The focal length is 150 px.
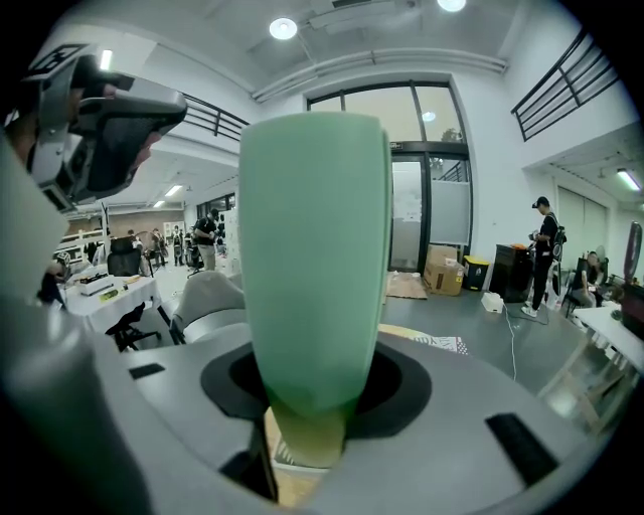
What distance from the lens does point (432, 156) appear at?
215.7 cm

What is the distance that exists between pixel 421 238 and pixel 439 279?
94.9 cm

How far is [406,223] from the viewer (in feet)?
8.597

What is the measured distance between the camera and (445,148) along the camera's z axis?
198.5 cm

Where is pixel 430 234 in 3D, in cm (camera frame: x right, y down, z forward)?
(200.7, -36.6, 246.4)

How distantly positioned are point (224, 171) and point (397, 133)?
3.716 metres

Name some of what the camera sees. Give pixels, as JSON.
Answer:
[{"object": "folder", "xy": [313, 263]}]

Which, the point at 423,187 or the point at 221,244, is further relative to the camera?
the point at 221,244

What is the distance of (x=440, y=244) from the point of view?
2433 mm

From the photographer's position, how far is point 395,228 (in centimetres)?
270.9

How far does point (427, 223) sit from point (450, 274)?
108.1cm

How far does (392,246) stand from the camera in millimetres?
2792

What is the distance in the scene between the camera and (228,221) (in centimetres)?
352.8

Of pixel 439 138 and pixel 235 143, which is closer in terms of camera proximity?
pixel 439 138

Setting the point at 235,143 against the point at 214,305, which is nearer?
the point at 214,305

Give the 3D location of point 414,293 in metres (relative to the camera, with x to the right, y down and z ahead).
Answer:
(1.362, 0.572, 2.014)

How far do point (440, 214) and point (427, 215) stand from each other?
0.261 m

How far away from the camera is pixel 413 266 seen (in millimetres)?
2709
